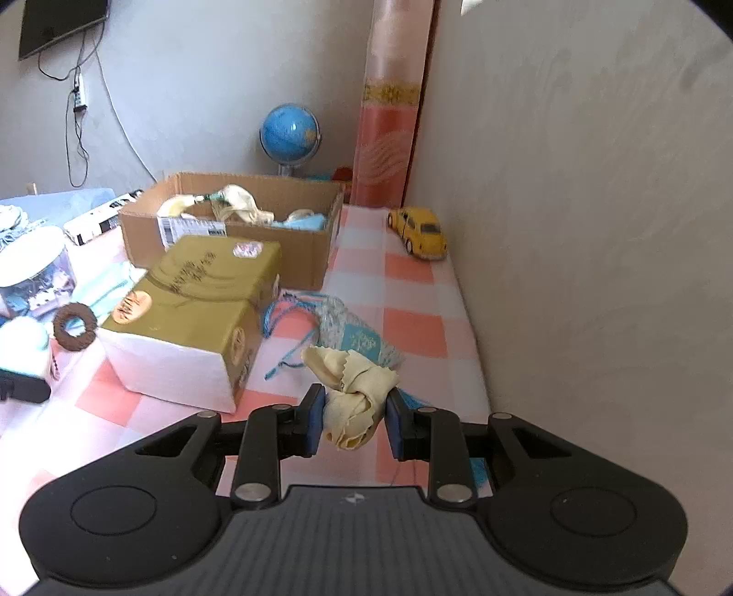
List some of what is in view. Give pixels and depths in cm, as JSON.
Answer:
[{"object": "crumpled cream cloth", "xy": [352, 389], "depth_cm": 13.4}]

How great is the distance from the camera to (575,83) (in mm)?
149

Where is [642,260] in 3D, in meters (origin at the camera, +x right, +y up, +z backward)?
(0.127, 0.024, -0.111)

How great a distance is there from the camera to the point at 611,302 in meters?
0.131

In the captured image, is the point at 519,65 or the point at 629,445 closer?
the point at 629,445

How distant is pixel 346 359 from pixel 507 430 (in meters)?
0.083

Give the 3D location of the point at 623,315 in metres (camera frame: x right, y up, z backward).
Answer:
(0.123, 0.000, -0.122)

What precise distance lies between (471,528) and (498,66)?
1.313 feet

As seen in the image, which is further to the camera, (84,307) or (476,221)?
(476,221)

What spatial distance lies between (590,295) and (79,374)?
356 mm

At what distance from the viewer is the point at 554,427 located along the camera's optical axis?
0.162 m

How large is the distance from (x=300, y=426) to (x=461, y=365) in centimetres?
19.7

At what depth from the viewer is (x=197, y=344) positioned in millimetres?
174

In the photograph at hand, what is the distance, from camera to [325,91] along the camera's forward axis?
1.043 m

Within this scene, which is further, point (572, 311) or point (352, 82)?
point (352, 82)

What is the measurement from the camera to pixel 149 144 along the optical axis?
1138 millimetres

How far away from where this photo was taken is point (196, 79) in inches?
38.69

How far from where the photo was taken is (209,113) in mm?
1078
